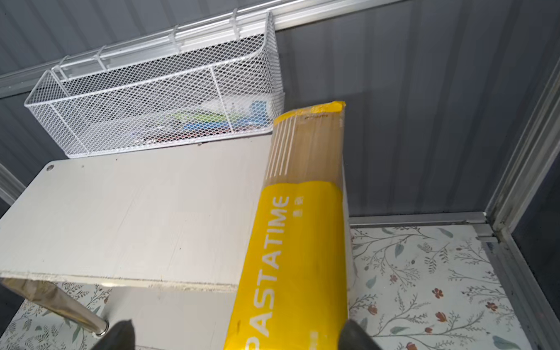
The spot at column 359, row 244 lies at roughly 63.9 cm from the camera.
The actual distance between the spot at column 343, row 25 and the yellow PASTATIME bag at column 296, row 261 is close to 33.9 cm.
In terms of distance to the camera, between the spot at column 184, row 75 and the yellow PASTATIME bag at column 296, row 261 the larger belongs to the spot at column 184, row 75.
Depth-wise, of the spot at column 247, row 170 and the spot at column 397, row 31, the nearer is the spot at column 247, row 170.
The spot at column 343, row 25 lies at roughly 42.0 cm from the camera.
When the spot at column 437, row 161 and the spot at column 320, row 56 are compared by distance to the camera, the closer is the spot at column 320, row 56.
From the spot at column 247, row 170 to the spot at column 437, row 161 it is 41.3 cm.
